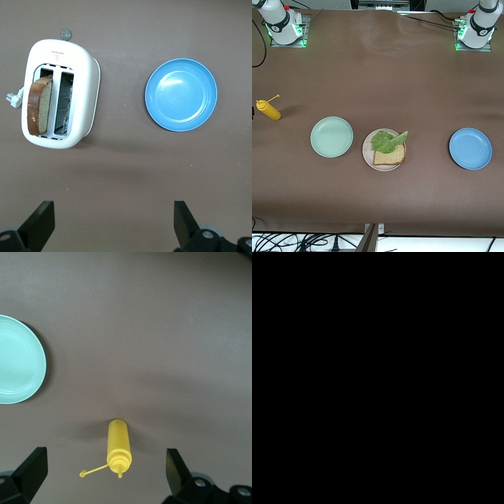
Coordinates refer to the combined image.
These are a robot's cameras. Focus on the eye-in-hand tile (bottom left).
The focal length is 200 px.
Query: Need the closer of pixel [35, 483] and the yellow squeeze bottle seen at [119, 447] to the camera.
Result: That's pixel [35, 483].
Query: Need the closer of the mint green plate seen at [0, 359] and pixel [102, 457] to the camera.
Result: That's the mint green plate seen at [0, 359].
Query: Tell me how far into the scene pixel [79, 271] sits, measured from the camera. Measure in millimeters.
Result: Somewhere near 425 millimeters.
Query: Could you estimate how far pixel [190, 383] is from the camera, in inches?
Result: Close to 19.5 inches.
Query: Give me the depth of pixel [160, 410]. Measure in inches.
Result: It's 20.0 inches away.
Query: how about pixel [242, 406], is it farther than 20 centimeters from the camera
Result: yes
